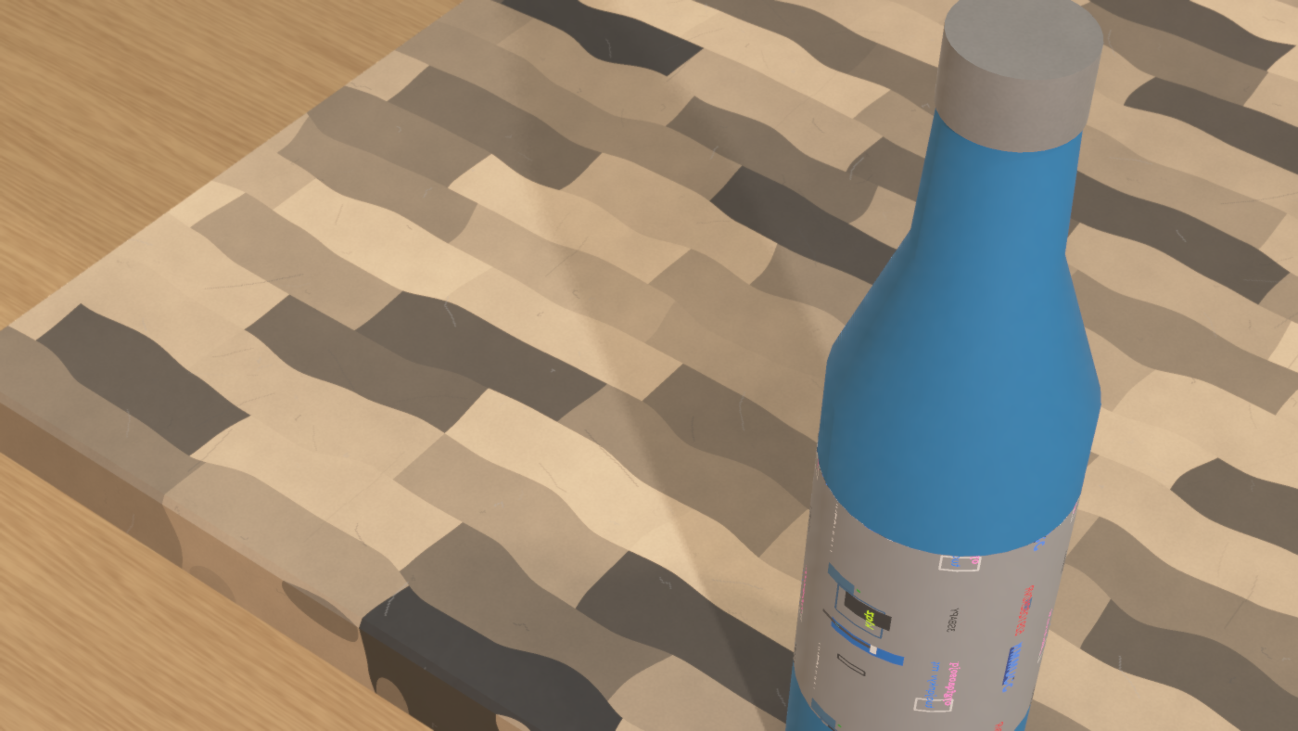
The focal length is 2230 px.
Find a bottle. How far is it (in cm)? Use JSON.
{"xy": [959, 404], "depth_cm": 45.7}
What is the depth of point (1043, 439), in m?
0.46
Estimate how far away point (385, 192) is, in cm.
74.1
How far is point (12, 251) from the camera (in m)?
1.66
